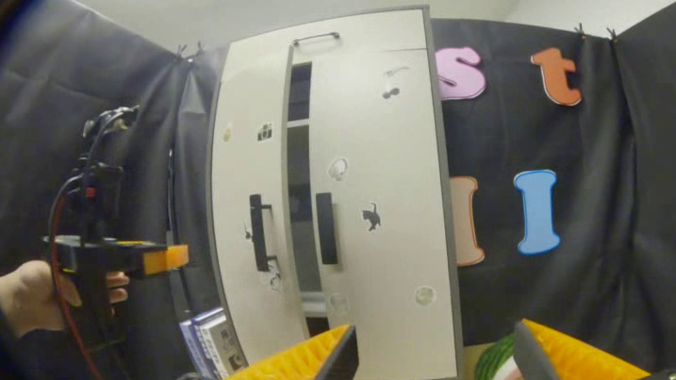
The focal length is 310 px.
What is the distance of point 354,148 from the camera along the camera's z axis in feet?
1.939

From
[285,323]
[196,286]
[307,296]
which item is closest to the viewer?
[285,323]

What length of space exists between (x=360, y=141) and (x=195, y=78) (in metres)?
0.928

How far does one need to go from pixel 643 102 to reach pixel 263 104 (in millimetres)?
1279

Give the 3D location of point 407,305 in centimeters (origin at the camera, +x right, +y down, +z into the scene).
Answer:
(12.6, 25.6, 54.0)

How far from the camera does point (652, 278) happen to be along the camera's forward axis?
1.847ft

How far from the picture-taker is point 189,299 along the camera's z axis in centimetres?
99.8

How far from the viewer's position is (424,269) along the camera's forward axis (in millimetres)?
536

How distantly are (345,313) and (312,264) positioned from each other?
11.23 inches

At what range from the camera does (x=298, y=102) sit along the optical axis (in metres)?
0.875

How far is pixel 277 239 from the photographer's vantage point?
1.883 feet

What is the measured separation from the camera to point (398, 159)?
56.4cm

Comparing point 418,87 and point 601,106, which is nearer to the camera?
point 418,87

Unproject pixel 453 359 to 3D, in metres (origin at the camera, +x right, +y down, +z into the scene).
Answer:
(0.216, 0.411, 0.510)

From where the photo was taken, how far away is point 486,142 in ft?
2.816

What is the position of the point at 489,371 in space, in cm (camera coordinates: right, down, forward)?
(34.5, 53.3, 56.3)

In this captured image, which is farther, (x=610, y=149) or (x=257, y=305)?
(x=610, y=149)

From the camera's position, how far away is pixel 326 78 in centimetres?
62.9

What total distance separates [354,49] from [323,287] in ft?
1.928

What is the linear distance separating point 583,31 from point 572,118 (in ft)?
1.830

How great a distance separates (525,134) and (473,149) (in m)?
0.199

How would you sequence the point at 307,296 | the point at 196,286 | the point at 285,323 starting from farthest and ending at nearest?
the point at 196,286 → the point at 307,296 → the point at 285,323

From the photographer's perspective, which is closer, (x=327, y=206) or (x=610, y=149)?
(x=327, y=206)
